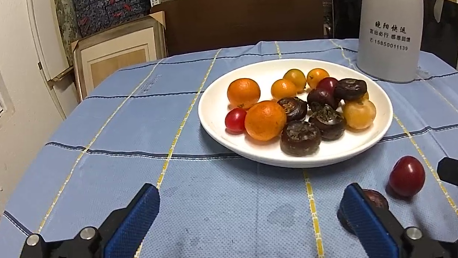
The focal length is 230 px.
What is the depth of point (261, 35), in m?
1.098
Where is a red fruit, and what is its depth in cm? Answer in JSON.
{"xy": [407, 175], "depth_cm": 17.0}
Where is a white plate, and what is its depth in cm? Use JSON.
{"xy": [214, 107], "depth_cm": 30.7}
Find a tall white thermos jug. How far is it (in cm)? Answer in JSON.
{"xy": [391, 16], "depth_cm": 31.5}
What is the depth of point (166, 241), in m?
0.171
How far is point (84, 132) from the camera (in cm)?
32.1
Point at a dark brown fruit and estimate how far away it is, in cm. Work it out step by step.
Location: (300, 137)
Endpoints: (280, 138), (320, 138)
Size in the image = 320 - 280 = 40 px
Real size ≈ 4.2 cm
Distance from the camera = focal length × real size / size in the image = 230 × 4.2 / 40 = 24.1 cm
